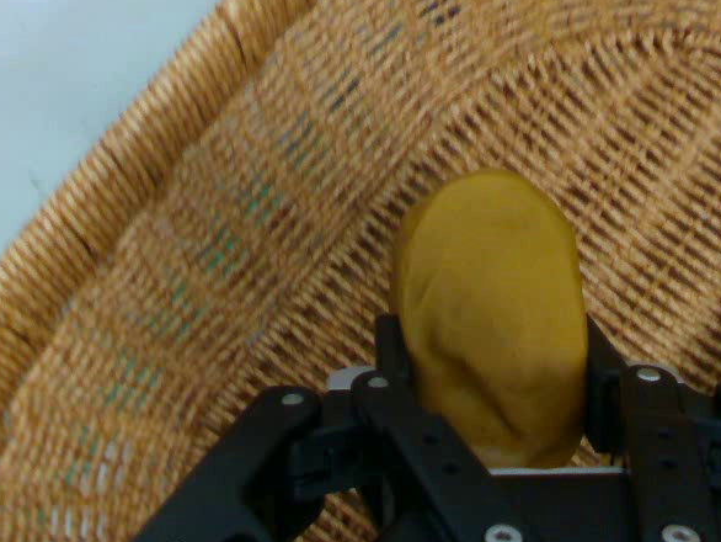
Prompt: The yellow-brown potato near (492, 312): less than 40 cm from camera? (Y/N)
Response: Y

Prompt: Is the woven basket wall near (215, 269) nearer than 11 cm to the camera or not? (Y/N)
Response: N

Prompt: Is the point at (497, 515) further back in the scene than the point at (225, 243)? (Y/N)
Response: N

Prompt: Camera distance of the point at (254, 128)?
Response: approximately 21.7 cm

